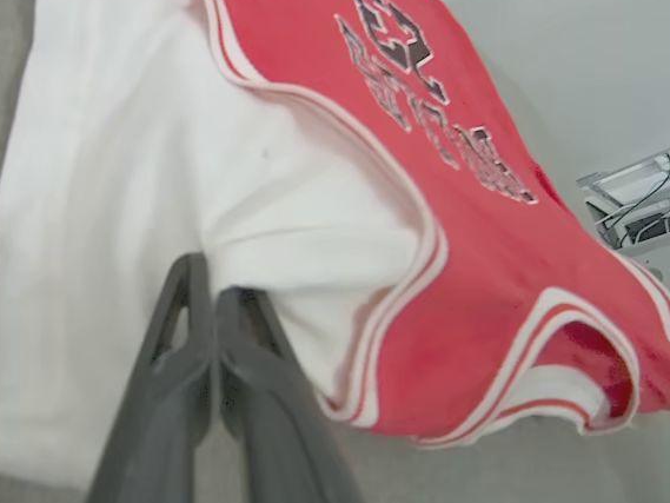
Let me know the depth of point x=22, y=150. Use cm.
roughly 12.9 centimetres

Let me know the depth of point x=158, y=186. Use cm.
roughly 13.0 centimetres

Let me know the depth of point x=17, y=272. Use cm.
roughly 11.9 centimetres

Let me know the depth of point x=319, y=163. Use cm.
roughly 15.1 centimetres

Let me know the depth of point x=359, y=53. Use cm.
roughly 25.7 centimetres

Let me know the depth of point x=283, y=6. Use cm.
roughly 22.4 centimetres

